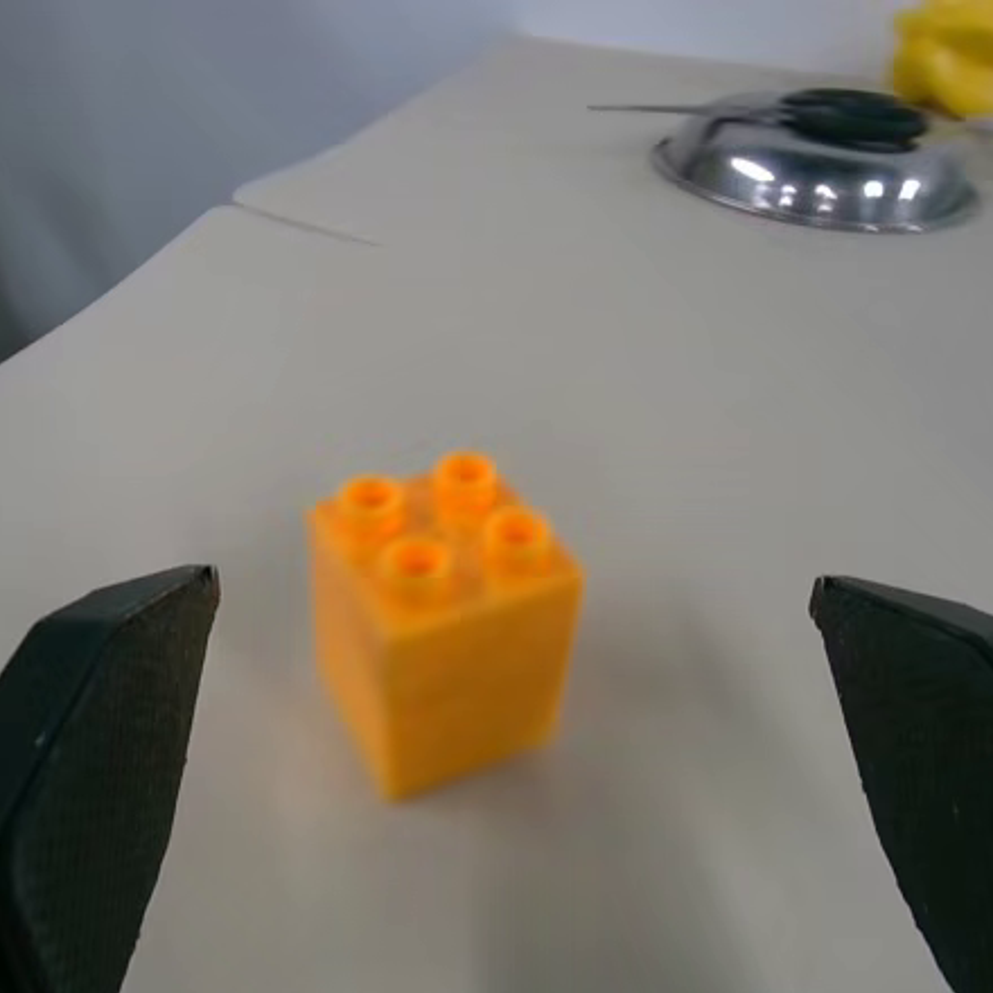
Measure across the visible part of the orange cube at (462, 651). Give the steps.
True size ≈ 5.0 cm
Edges: (399, 481), (502, 758)
Size in pixels = √((502 − 399)² + (758 − 481)²) = 296 px
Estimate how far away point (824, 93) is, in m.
0.43
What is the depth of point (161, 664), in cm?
8.3
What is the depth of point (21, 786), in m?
0.06
